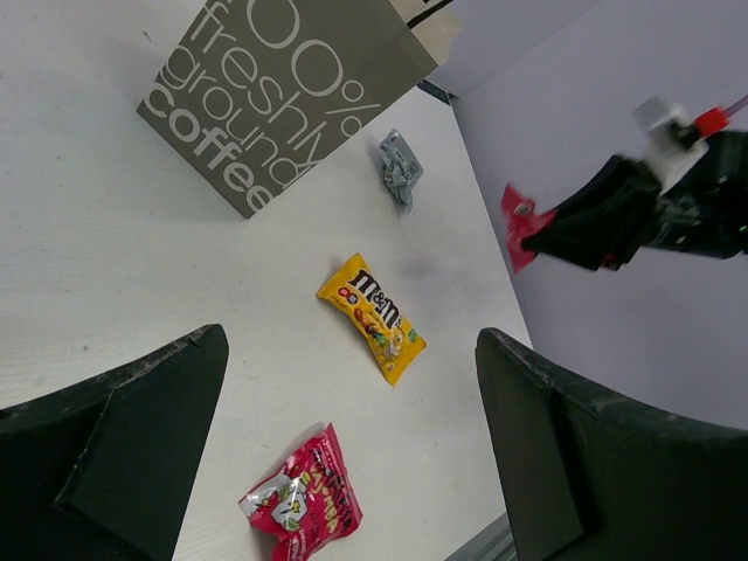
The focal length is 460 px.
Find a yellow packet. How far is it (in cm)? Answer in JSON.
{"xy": [354, 292], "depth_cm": 45.6}
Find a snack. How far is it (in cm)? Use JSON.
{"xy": [305, 503], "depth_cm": 34.6}
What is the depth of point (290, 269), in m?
0.441
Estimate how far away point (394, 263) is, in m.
0.565
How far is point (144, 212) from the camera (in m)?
0.352
